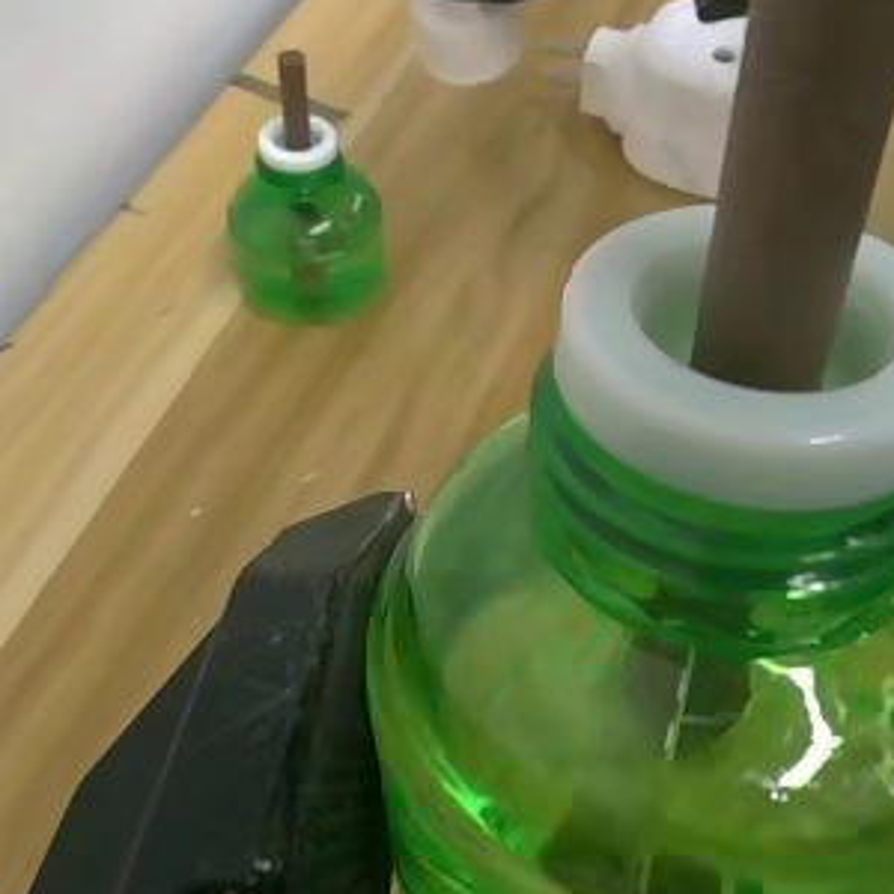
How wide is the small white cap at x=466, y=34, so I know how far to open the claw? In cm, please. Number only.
2.8
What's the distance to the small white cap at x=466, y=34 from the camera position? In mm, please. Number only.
298
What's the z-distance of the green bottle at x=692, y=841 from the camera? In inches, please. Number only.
2.6
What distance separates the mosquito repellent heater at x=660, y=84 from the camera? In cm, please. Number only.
37.7
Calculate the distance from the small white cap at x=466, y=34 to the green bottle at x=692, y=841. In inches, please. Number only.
10.4
